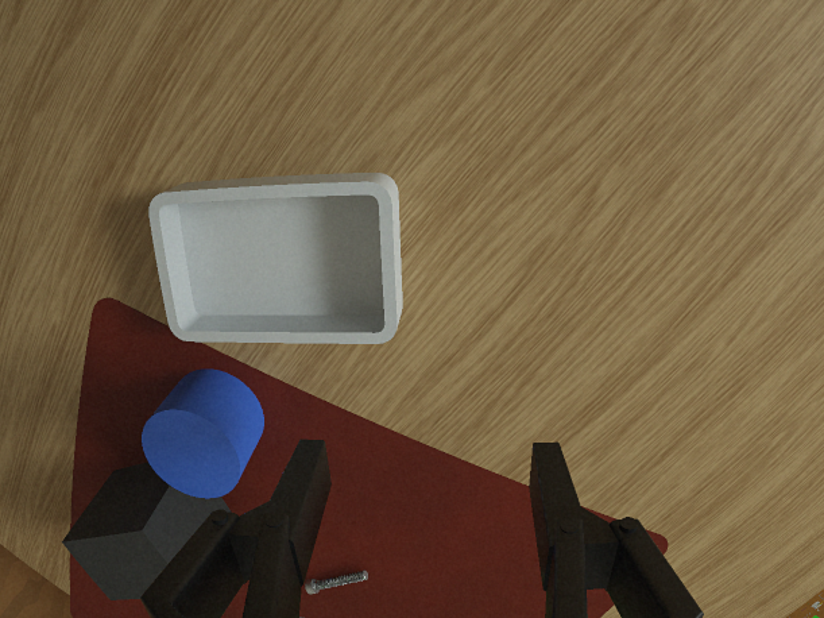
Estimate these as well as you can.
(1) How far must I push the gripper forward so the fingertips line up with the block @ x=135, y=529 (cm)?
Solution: 2.9
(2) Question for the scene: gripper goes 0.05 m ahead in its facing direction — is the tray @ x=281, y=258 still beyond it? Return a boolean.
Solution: True
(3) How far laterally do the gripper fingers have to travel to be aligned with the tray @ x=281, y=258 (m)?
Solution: left by 0.067
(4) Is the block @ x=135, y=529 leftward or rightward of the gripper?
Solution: left
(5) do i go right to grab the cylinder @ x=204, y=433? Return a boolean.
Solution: False
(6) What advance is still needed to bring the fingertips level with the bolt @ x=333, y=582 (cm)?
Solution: 8.3
